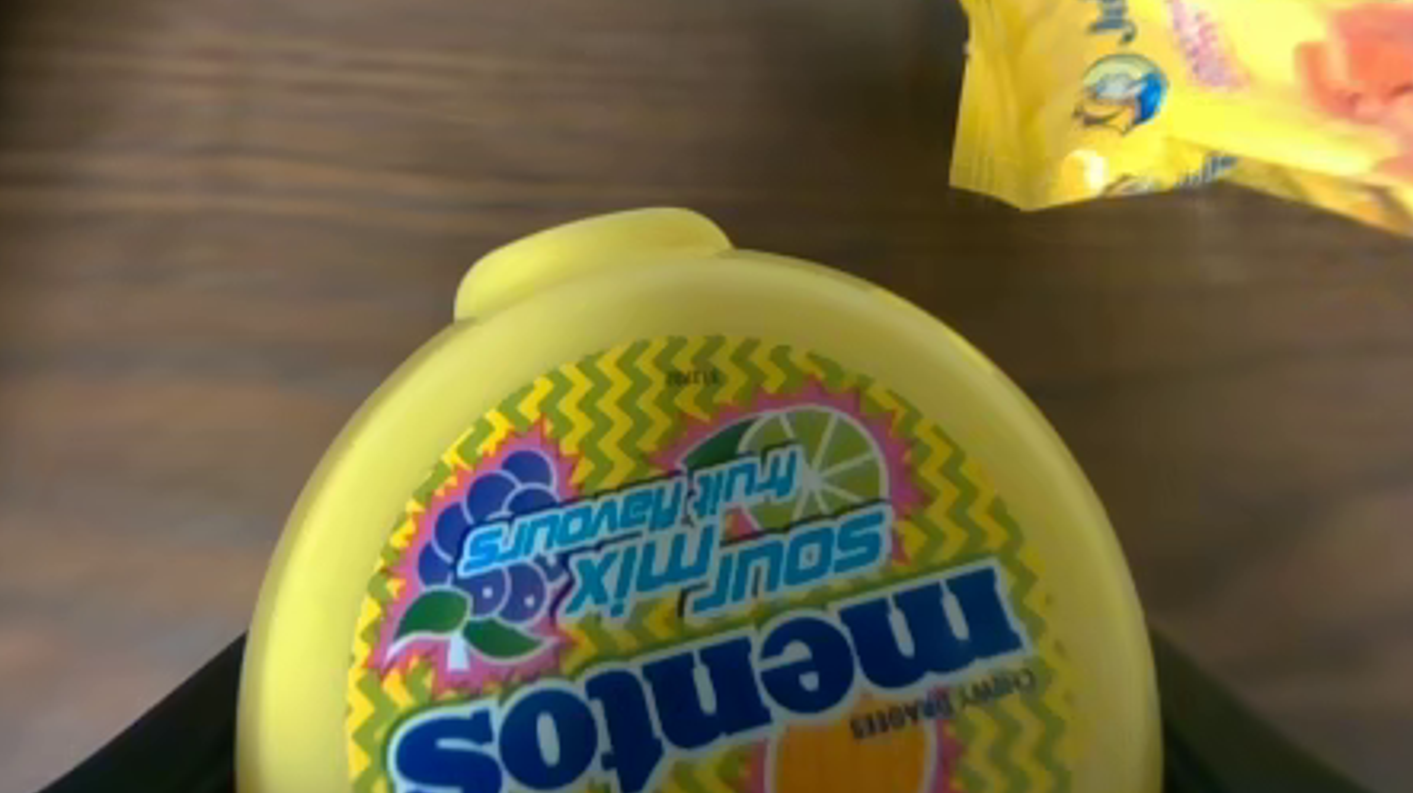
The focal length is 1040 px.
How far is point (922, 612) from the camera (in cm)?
6.7
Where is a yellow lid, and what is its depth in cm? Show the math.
Pixel: (698, 593)
Endpoints: (290, 526), (1108, 530)
Span in the image = √((1108 − 290)² + (530 − 526)²) = 818 px
Real span ≈ 5.6 cm
Distance = focal length × real span ÷ span in the image = 1040 × 5.6 ÷ 818 = 7.1 cm
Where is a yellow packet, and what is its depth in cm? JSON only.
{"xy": [1174, 68], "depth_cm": 16.2}
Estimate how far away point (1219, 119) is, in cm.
16.1
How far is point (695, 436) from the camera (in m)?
0.071
